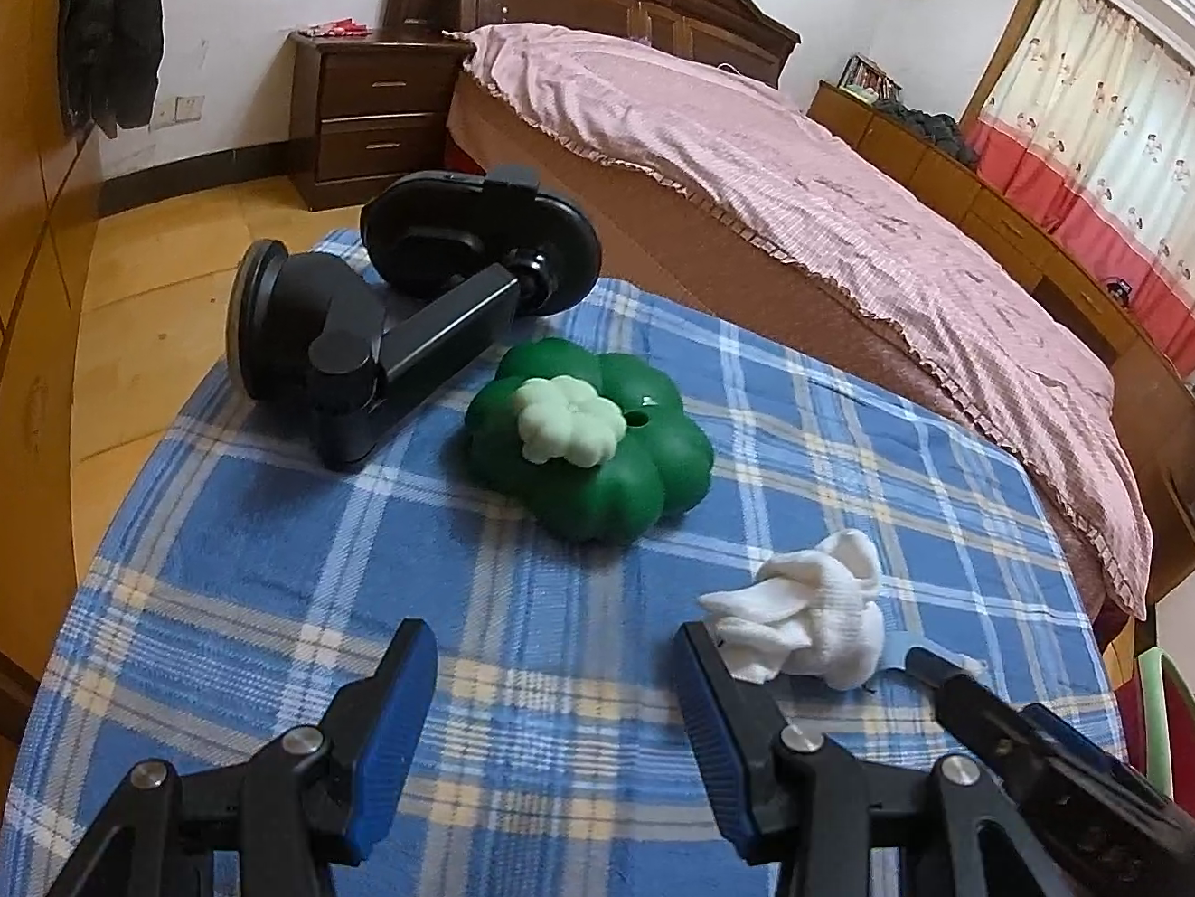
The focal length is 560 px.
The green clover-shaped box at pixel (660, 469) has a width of 0.087m.
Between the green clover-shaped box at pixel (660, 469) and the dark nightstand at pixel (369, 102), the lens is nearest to the green clover-shaped box.
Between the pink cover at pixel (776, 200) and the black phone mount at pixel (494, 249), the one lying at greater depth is the pink cover.
